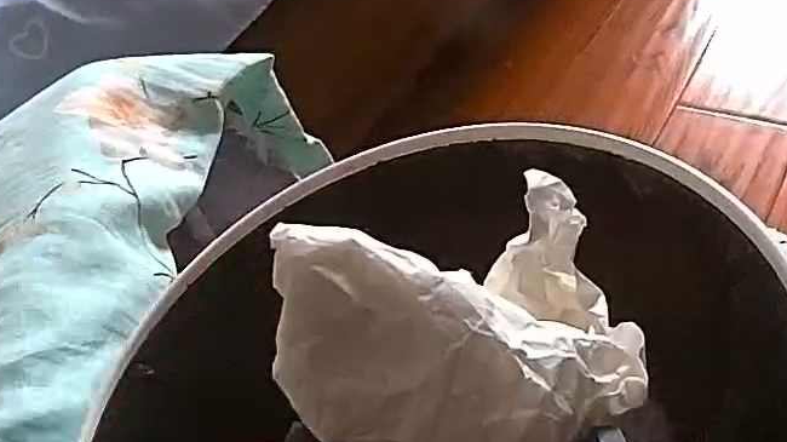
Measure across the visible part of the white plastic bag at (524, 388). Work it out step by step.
Real size ≈ 5.3 cm
Opposite edges: (315, 434), (643, 363)
Size in pixels = sqrt((643 - 315)^2 + (434 - 363)^2) = 336 px
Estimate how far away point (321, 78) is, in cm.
85.4
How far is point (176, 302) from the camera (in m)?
0.223
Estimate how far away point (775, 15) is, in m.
0.906
